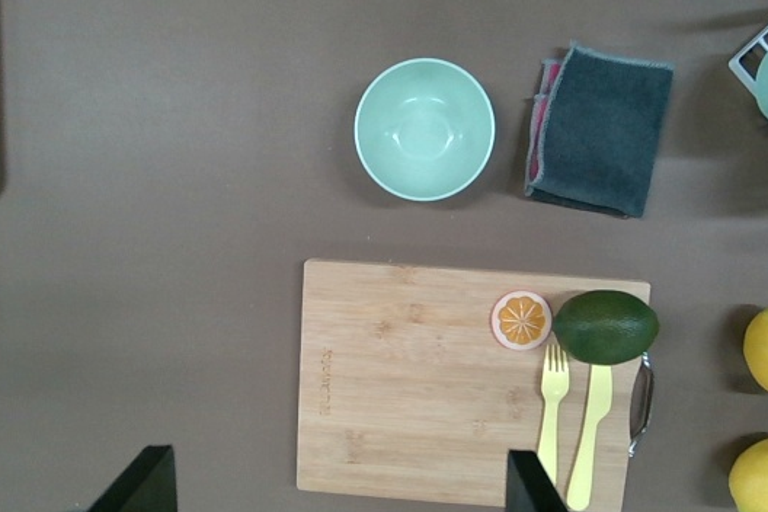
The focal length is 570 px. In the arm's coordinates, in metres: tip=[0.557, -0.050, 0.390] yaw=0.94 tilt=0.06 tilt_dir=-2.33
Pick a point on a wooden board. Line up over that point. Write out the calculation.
Wooden board: pixel (473, 378)
Going straight down, the gripper lands at: (393, 278)
Error right in the image ≈ 0.077 m
Error up in the image ≈ -0.099 m
Image right, in the arm's axes = (cos(yaw), sin(yaw)) = (cos(0.94), sin(0.94)) = (0.590, 0.808)
Image up, in the arm's axes = (-sin(yaw), cos(yaw)) = (-0.808, 0.590)
Move = error right * image right + error up * image up = 0.077 * (0.590, 0.808) + (-0.099) * (-0.808, 0.590) = (0.125, 0.004) m
New position = tip + move = (0.557, -0.050) + (0.125, 0.004) = (0.682, -0.046) m
Distance to move = sqrt(0.125^2 + 0.004^2) = 0.125 m
Lined up already (within 0.02 m)? 0.125 >= 0.02, so no
